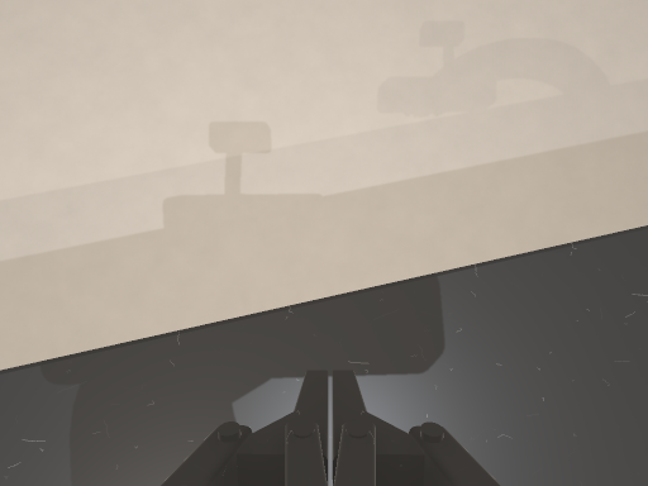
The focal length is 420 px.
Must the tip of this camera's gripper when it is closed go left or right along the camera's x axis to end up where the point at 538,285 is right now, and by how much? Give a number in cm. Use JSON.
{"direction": "right", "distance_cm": 11.0}

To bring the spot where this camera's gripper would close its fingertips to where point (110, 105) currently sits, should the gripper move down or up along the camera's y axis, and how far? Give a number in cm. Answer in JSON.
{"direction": "up", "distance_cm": 33.8}

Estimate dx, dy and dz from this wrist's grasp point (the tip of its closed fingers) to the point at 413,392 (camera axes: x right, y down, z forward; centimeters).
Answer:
(4.2, 2.8, 8.8)

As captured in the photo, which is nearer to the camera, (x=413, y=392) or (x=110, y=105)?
(x=413, y=392)

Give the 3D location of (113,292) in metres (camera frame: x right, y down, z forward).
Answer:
(-0.414, 0.098, 0.824)

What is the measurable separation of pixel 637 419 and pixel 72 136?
100.4cm

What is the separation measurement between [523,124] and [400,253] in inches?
16.24

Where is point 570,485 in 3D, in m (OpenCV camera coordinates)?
(0.118, 0.116, 0.201)

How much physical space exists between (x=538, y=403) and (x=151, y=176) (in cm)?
83.9

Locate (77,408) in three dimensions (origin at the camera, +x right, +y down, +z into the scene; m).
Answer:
(-0.115, 0.077, 0.195)

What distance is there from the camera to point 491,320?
0.699 ft

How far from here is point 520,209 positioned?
0.902 metres

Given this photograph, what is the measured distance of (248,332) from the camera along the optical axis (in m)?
0.205

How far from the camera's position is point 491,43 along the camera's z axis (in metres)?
0.972

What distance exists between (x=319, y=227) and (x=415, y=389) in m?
0.676

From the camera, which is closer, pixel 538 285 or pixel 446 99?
pixel 538 285

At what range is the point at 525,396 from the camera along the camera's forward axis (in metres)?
0.207

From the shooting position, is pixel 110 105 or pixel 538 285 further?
pixel 110 105

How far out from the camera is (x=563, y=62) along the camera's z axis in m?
0.973

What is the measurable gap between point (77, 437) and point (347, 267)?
0.686 meters

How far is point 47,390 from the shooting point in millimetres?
196

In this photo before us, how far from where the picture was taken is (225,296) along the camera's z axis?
83.5 cm

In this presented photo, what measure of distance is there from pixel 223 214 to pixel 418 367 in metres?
0.715

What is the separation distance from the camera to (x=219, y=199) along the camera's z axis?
2.853 ft

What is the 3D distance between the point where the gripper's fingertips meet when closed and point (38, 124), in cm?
101.2
